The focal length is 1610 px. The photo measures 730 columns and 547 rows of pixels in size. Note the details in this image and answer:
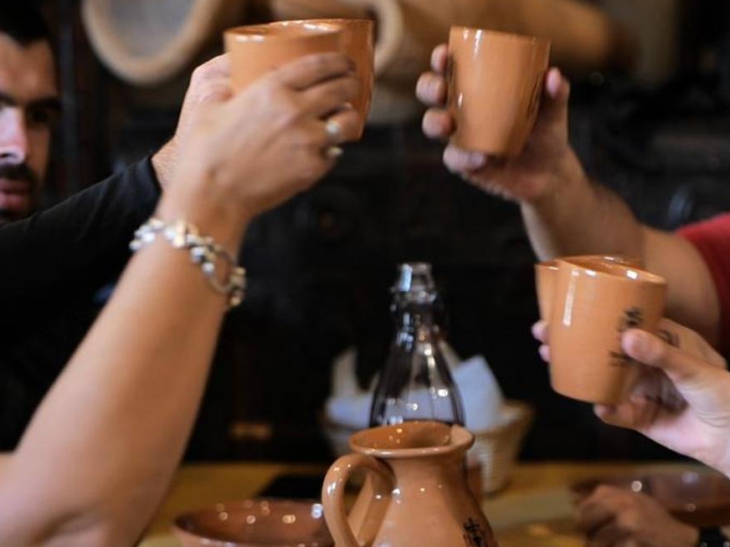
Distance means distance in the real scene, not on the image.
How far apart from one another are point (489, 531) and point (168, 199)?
68 centimetres

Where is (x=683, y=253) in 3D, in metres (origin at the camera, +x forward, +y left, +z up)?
(2.67, -0.53, 0.04)

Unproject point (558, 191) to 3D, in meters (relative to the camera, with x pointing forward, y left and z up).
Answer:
(2.26, -0.27, 0.12)

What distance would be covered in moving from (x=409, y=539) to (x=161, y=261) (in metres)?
0.59

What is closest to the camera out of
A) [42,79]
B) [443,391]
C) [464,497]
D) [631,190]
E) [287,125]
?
[287,125]

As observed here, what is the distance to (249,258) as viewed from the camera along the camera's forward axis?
11.4ft

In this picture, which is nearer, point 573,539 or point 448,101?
point 448,101

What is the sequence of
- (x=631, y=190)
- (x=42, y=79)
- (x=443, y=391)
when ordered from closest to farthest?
(x=443, y=391)
(x=42, y=79)
(x=631, y=190)

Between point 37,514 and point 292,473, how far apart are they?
1.45 meters

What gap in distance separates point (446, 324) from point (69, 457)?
1.62 metres

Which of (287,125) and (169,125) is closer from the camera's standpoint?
(287,125)

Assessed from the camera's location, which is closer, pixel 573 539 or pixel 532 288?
pixel 573 539

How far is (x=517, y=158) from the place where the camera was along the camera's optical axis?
7.18 feet

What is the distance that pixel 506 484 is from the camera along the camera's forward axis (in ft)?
8.61

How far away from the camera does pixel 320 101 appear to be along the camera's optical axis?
1.30 m

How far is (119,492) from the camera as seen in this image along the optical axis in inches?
45.7

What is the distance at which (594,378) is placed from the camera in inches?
60.7

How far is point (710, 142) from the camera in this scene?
3.37 meters

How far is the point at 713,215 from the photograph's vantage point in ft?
11.1

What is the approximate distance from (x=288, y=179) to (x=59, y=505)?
1.00ft

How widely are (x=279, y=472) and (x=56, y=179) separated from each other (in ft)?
4.52

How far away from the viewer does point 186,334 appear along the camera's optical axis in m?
1.19

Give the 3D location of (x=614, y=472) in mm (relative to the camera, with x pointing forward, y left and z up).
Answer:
(2707, -424, -339)
